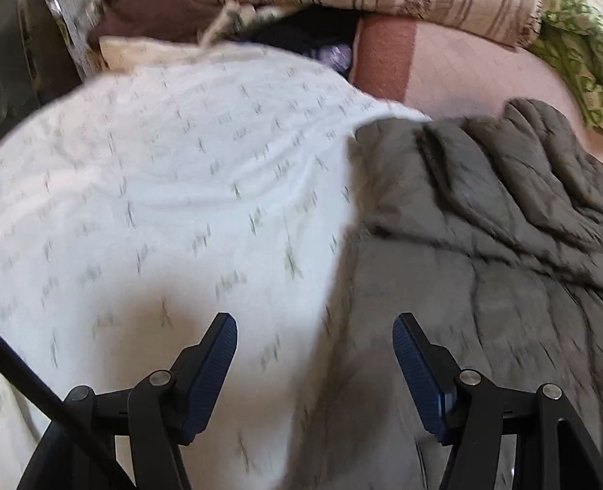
How far is the large grey quilted garment seen at (x=502, y=265) away from the white patterned bedsheet seen at (x=148, y=187)?

351 mm.

Of the white patterned bedsheet seen at (x=148, y=187) and the point seen at (x=459, y=76), which sits deeper in the scene?

The point seen at (x=459, y=76).

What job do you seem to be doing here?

Probably folding or handling a garment

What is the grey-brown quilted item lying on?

The quilted item is lying on the white patterned sheet.

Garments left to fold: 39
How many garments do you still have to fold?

There are 39 garments left to fold.

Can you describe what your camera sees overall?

A grey-brown quilted item, which looks like a jacket, lies spread over the right side of a white sheet with a small scattered pattern. Various fabrics, including pink, striped and green ones, are bunched along the back. Two dark gripper fingers reach in from the bottom of the view.

Hey, which is nearer the camera, the surface at (x=467, y=171) or the surface at (x=368, y=424)?

The surface at (x=368, y=424).

